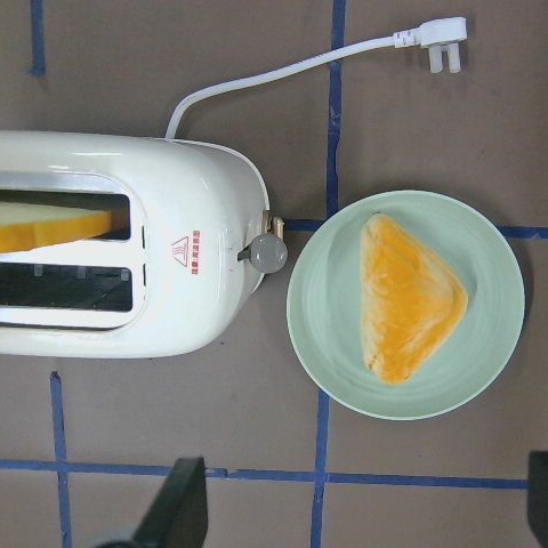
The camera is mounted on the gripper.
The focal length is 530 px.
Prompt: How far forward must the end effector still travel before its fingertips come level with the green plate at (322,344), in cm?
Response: 30 cm or so.

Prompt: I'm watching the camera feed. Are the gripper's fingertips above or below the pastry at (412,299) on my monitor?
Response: The gripper's fingertips appear below the pastry at (412,299) in the picture.

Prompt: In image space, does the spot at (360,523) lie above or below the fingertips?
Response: The spot at (360,523) appears below the fingertips in the picture.

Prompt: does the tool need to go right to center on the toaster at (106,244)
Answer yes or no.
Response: No

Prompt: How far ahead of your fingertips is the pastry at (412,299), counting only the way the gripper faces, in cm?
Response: About 26 cm along the axis.

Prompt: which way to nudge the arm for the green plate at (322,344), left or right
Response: Easy: left.

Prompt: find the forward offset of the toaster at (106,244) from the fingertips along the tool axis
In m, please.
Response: That'd be 0.15 m.

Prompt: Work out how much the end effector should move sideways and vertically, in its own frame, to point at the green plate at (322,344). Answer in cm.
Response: Shift 1 cm left and 4 cm down.

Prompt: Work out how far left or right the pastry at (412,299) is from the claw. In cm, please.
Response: Best guess: 6 cm right.

